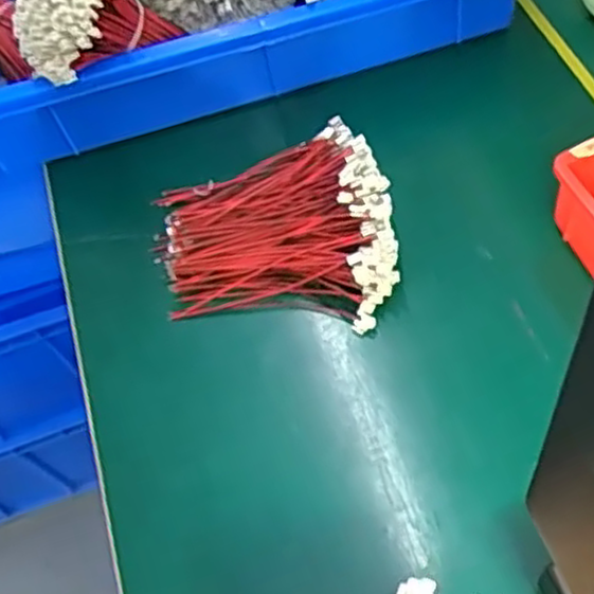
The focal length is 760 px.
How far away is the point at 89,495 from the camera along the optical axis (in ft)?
4.034

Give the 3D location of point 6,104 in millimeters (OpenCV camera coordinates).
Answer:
(-176, -121, 491)

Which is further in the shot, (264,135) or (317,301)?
(264,135)

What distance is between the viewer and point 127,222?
1.765 feet

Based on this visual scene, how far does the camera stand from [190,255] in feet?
1.594

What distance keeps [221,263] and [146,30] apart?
0.166m

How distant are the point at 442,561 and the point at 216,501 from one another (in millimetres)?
128

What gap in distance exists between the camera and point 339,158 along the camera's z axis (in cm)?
48.9

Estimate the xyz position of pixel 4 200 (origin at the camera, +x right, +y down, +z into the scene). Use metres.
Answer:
(-0.297, -0.103, 0.832)

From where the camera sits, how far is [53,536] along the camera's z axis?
121.3cm

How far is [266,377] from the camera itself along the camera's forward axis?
1.516 ft

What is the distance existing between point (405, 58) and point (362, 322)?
0.809 feet

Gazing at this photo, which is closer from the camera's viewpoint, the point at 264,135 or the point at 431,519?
the point at 431,519

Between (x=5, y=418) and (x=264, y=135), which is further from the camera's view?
(x=5, y=418)

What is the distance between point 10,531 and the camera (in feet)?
3.967

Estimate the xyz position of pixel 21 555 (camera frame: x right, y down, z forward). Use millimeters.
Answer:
(-389, 370, 1205)

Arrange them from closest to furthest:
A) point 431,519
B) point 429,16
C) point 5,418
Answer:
point 431,519
point 429,16
point 5,418

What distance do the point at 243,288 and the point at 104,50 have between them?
174mm

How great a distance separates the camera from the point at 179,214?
507 millimetres

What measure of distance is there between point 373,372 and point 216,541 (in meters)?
0.124

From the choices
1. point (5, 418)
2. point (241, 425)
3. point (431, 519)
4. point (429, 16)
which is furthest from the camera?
point (5, 418)

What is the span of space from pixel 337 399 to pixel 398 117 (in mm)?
220

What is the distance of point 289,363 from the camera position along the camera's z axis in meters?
0.463
